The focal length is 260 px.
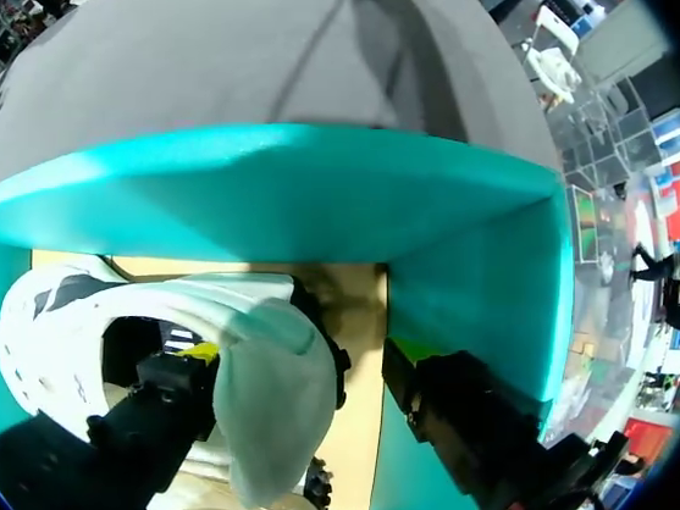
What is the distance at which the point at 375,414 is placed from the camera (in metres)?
0.171

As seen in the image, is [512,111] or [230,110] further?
[512,111]

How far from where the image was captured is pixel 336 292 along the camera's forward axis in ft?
0.561

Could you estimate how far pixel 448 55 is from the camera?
220mm

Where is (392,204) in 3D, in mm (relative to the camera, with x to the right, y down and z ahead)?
(13, -12, 62)

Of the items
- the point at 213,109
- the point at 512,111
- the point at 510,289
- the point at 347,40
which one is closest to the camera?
the point at 510,289

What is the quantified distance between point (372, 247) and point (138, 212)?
96 mm

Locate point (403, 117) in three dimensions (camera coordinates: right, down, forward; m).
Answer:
(0.057, -0.119, 0.198)

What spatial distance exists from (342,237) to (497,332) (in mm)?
66

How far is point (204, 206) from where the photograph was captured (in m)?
0.057

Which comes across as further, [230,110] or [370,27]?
[370,27]

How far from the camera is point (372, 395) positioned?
17.1 centimetres

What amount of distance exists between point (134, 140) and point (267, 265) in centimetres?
13.3

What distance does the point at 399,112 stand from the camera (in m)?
0.198

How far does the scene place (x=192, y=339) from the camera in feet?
0.364

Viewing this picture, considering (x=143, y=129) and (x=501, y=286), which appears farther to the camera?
(x=143, y=129)

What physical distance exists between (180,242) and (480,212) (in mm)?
116

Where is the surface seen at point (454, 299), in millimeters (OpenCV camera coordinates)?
(48, 19, 99)

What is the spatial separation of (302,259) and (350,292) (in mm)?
42

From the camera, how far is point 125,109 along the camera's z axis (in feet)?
0.503

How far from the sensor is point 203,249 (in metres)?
0.116

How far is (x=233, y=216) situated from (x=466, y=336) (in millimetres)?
93

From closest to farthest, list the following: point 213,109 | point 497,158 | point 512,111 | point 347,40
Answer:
point 497,158
point 213,109
point 347,40
point 512,111
